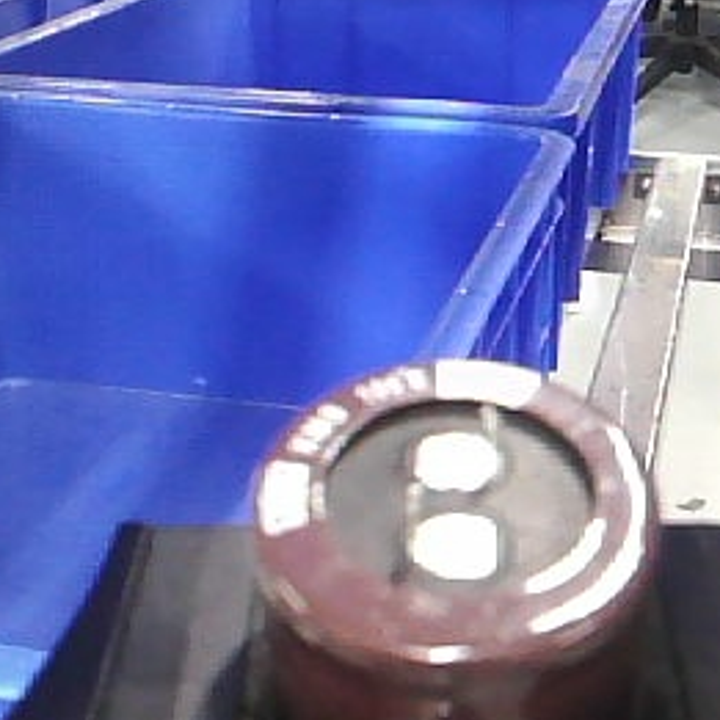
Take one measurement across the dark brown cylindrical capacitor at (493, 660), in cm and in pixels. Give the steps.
Physical size ≈ 2.3 cm
Edge pixels: (274, 660), (638, 660)
Size in pixels = 638 − 274 = 364 px
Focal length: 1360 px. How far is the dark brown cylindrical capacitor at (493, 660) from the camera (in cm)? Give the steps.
Depth = focal length × physical size / size in pixels = 1360 × 2.3 / 364 = 8.6 cm
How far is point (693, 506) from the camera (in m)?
0.724
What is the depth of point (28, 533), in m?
0.583
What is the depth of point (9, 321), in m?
0.695
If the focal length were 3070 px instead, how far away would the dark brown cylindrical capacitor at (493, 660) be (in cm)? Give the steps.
Depth = focal length × physical size / size in pixels = 3070 × 2.3 / 364 = 19.4 cm
